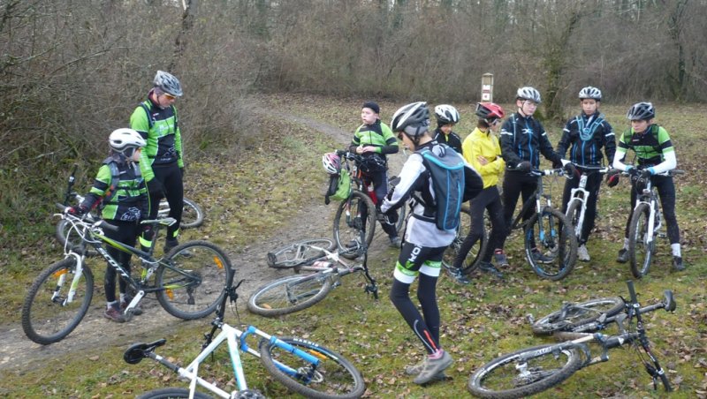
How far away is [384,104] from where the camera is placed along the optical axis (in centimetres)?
3000

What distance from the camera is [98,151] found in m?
10.4

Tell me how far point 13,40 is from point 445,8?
90.8 feet

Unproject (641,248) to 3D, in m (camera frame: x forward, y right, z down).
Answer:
(8.13, 3.84, 0.66)

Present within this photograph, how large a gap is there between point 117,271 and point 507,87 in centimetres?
2701

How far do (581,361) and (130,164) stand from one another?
4.57 m

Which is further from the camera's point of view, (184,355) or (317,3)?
(317,3)

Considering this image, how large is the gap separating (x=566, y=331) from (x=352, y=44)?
28.2 meters

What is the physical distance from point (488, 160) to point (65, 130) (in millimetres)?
6807

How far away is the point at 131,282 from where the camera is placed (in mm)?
6156

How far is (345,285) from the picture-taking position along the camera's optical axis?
7.36 metres

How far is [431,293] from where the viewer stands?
16.6 ft

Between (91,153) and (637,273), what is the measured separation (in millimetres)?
8654

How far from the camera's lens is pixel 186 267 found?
637 centimetres

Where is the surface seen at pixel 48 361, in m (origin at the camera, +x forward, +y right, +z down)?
(5.52, -2.77, 1.47)

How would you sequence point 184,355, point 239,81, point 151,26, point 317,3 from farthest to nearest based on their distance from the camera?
point 317,3, point 239,81, point 151,26, point 184,355

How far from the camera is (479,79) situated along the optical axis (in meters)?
31.0

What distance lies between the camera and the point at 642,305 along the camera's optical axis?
632 cm

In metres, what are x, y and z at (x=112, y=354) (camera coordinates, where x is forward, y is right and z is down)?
(5.65, -2.23, 1.44)

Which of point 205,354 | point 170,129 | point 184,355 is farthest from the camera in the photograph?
point 170,129

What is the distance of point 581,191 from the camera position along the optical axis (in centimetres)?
770

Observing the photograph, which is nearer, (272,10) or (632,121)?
(632,121)

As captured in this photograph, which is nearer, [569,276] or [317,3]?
[569,276]
